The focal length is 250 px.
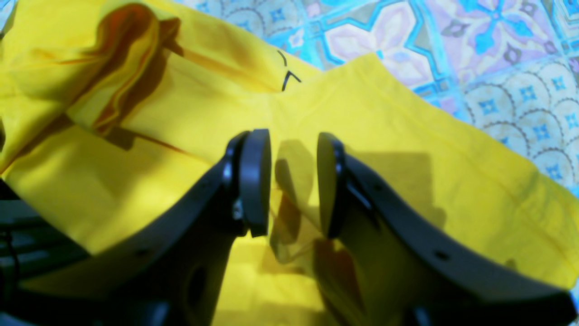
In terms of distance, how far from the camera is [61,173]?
0.545 ft

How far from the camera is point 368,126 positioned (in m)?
0.154

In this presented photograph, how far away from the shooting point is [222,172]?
8.5cm

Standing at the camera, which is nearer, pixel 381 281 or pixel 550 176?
pixel 381 281

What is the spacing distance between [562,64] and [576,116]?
3.8cm

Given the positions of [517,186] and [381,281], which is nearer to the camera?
[381,281]

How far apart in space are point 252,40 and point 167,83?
67mm

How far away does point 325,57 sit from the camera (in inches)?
7.39

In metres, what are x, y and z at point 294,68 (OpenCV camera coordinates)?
(0.004, -0.069, 0.180)

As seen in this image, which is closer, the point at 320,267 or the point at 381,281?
the point at 381,281

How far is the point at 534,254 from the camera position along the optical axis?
152mm

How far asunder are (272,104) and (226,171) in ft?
0.277

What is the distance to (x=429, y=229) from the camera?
6.3 cm

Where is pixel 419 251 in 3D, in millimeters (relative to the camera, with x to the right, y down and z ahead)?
(29, 20, 55)

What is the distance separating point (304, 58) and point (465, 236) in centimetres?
15.9

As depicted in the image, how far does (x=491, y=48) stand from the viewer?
0.177 meters

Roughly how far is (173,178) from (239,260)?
2.83 inches

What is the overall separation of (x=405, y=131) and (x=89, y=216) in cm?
21.1

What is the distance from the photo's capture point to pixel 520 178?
14.9 cm

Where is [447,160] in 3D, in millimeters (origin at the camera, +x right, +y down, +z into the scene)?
(94, -2, 147)

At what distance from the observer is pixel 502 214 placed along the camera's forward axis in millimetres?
143
